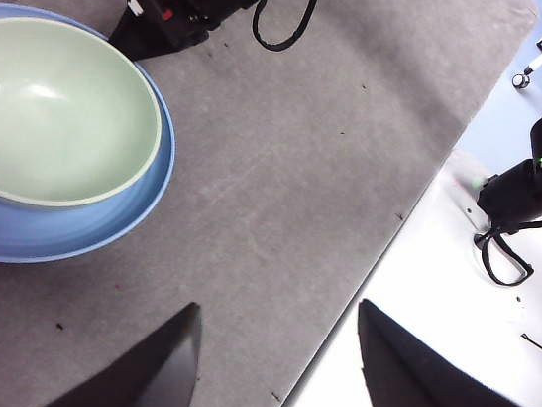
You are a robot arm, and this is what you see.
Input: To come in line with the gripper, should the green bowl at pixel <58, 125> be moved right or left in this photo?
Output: Right.
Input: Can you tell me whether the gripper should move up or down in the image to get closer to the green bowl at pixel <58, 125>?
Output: Up.
